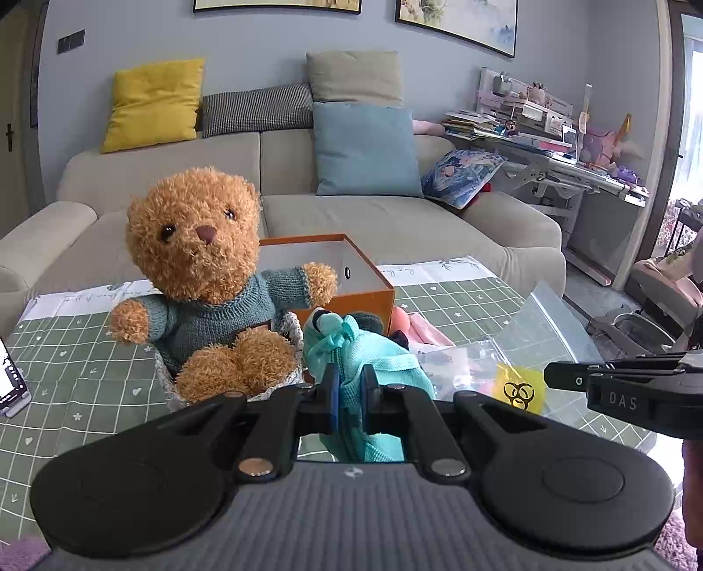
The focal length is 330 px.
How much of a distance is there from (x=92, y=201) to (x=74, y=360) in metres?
1.008

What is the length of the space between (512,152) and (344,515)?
4.813 feet

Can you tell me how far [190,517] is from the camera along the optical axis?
4.0cm

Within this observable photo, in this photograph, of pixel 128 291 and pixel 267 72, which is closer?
pixel 128 291

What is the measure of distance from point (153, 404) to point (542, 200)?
223.6 cm

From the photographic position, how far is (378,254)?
822mm

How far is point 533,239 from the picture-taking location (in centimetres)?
100.2

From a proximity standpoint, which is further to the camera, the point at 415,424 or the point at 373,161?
the point at 373,161

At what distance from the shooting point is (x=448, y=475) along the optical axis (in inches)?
2.14

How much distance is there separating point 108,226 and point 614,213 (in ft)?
8.826

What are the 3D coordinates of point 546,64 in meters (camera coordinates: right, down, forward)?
(1.231, -1.459, 1.423)

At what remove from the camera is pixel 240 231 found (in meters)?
0.232

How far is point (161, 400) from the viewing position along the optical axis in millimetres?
367

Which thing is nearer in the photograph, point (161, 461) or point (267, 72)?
point (161, 461)

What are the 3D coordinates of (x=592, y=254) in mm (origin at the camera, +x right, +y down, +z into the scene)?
(1690, -276, 1844)

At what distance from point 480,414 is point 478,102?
1876 mm

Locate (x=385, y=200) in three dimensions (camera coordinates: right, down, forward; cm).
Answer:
(12.0, -33.5, 114.9)

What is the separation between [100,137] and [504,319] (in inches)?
66.63

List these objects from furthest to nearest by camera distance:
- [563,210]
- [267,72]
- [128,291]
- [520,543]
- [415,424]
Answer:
1. [563,210]
2. [267,72]
3. [128,291]
4. [415,424]
5. [520,543]

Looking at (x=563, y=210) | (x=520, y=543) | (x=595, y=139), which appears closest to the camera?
(x=520, y=543)

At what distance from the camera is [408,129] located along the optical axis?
1.263 metres

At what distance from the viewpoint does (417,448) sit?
6.5 centimetres

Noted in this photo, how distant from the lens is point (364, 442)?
0.122 m
